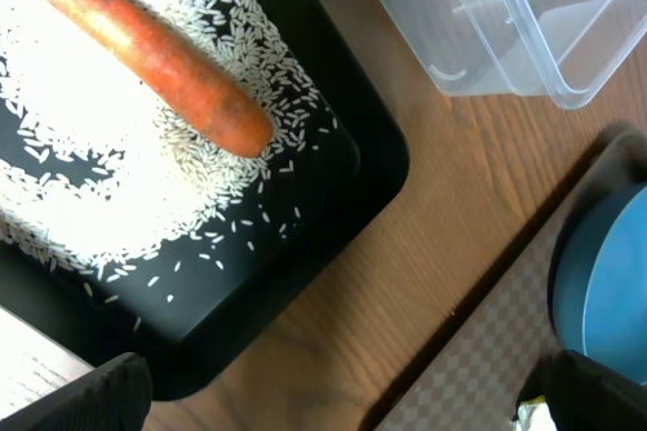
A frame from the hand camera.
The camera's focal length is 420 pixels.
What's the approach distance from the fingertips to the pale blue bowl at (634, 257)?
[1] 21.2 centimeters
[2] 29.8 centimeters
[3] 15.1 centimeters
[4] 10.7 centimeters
[2]

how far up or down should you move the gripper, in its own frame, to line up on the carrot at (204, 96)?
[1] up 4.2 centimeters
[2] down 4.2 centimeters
[1]

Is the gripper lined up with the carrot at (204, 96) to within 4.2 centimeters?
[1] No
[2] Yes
[1]

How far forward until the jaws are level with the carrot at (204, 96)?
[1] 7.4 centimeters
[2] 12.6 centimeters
[2]

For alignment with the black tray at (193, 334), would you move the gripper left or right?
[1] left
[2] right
[1]

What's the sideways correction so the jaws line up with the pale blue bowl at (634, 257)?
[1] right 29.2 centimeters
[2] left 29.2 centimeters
[1]

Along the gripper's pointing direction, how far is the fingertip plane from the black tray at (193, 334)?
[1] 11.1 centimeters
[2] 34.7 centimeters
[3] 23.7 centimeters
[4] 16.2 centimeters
[1]

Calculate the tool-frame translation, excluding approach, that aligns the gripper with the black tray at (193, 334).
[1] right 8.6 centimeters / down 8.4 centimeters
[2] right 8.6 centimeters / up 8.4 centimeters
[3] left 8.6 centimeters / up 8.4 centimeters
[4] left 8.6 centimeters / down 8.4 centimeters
[4]

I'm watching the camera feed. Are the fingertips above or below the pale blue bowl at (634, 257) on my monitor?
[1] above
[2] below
[2]

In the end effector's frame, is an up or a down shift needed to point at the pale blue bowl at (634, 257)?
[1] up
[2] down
[2]

